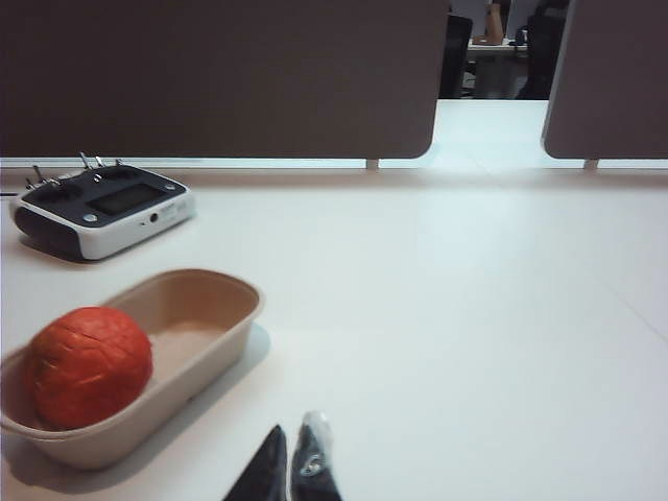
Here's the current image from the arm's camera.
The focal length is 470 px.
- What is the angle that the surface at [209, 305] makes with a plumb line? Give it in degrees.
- 22°.
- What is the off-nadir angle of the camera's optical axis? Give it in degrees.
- 63°.
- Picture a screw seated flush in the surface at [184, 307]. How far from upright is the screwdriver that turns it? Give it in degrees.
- 69°.
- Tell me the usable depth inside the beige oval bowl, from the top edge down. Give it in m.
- 0.048 m.
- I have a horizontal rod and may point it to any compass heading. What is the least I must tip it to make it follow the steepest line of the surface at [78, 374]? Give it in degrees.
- 56°.
